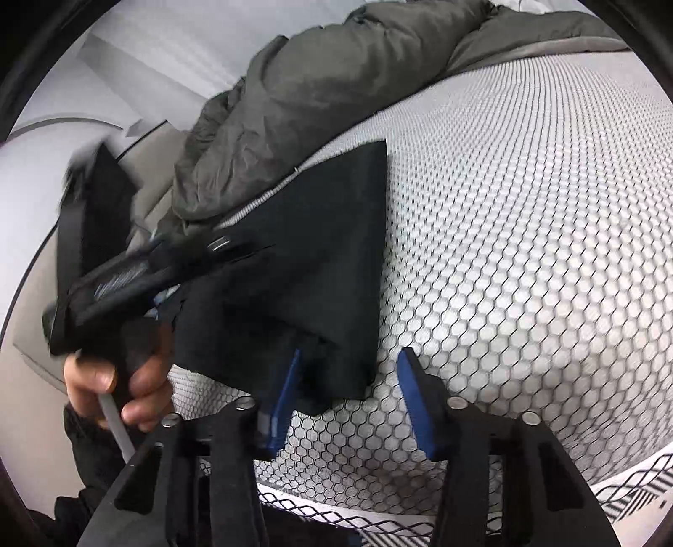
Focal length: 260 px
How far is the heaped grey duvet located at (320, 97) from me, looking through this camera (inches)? 17.2
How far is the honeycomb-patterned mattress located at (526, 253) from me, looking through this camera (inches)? 4.8
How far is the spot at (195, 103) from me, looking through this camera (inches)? 55.3
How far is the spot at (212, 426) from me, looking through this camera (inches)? 2.5
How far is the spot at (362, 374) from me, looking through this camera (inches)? 5.5
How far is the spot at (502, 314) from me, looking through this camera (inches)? 4.5
